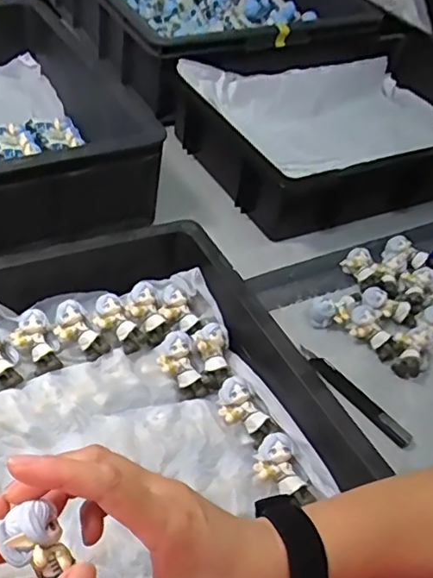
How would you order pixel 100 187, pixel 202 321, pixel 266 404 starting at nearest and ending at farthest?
pixel 266 404
pixel 202 321
pixel 100 187

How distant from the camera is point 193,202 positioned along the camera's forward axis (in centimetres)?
74.3

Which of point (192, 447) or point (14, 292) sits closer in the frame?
point (192, 447)

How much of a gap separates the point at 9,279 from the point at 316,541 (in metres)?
0.357

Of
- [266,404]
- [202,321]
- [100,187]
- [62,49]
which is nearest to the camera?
[266,404]

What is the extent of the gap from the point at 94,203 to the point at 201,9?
504 mm

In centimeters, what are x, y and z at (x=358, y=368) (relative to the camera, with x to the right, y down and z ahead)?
(14.1, 8.3, 56.2)

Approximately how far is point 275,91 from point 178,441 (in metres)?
0.568

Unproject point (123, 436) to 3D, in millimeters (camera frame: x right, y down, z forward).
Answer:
(-76, 121, 427)

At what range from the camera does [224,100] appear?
2.691ft

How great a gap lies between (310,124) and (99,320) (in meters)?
0.486

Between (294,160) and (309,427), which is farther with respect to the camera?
(294,160)

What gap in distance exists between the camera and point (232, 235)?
708 mm

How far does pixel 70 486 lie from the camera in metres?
0.215

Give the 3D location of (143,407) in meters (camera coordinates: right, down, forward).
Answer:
(-0.065, 0.106, 0.466)

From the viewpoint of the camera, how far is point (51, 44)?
77.0 cm

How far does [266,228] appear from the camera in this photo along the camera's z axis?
0.699 metres

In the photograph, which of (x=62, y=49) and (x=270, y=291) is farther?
(x=62, y=49)

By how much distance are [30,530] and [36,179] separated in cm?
42.5

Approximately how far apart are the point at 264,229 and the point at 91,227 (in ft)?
0.695

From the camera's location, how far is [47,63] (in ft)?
2.645

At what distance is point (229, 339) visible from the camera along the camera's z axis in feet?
1.686

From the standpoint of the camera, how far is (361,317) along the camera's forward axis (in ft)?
1.941
